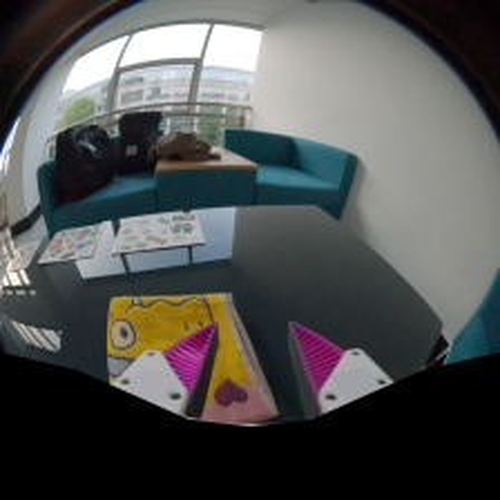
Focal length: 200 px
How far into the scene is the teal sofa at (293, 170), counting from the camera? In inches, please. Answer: 52.3 in
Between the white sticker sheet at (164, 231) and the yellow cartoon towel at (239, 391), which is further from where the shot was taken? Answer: the white sticker sheet
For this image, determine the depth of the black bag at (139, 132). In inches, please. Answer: 34.7 in
